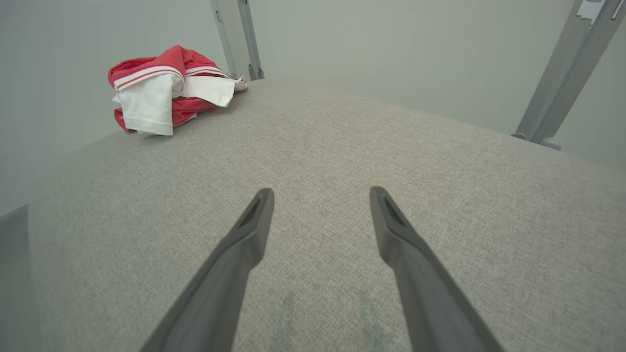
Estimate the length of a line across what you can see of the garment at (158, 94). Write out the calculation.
Physical size ~ 14.8 cm
Edges: (121, 105), (226, 75)
Apparent size = sqrt((226 - 121)**2 + (105 - 75)**2) = 109 px
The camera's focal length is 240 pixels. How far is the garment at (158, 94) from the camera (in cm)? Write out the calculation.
Distance = focal length * physical size / apparent size = 240 * 14.8 / 109 = 32.6 cm
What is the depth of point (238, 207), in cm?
21.6
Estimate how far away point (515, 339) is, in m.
0.122
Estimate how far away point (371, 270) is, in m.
0.157
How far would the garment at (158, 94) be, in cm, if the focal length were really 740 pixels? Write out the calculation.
Distance = focal length * physical size / apparent size = 740 * 14.8 / 109 = 100.5 cm
